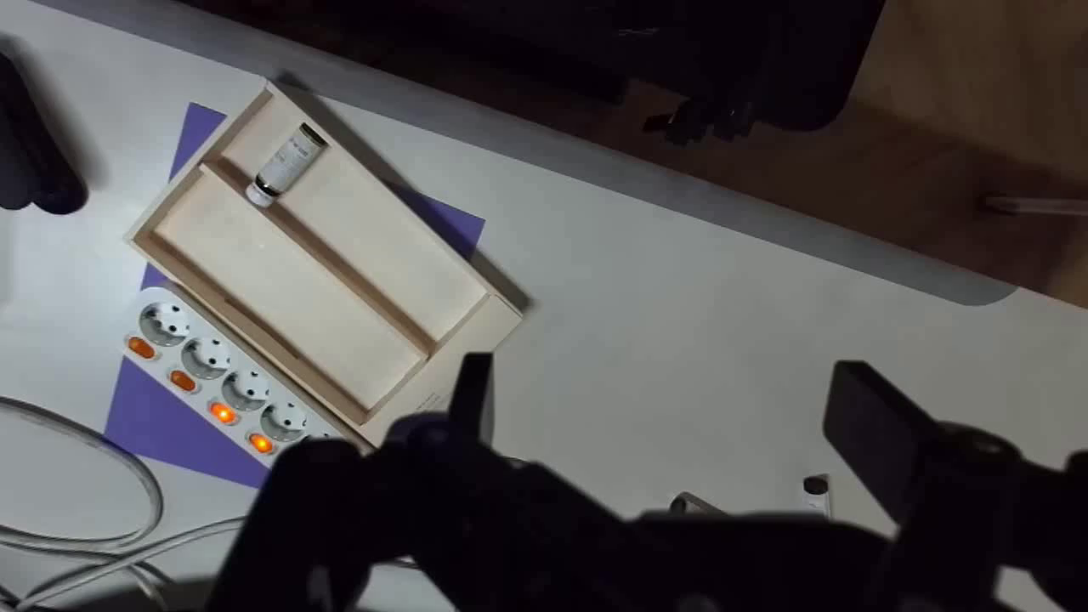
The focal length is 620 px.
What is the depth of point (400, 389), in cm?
58.2
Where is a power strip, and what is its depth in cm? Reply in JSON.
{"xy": [183, 349], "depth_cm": 53.4}
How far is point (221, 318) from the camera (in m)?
0.540
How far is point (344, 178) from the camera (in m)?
0.535
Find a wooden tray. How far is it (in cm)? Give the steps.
Location: (330, 277)
Edge pixels: (257, 349), (395, 195)
Span in the image = √((395 − 257)² + (349 − 195)²) = 207 px
True span ≈ 18.4 cm
Depth = focal length × true span / span in the image = 620 × 18.4 / 207 = 55.1 cm
